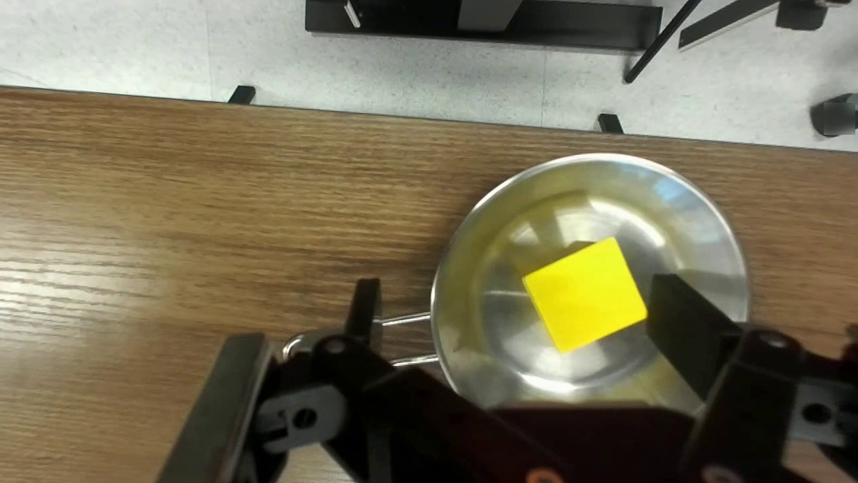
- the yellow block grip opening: 4.2 cm
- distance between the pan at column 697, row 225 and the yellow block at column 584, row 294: 6.2 cm
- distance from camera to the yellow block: 21.1 cm
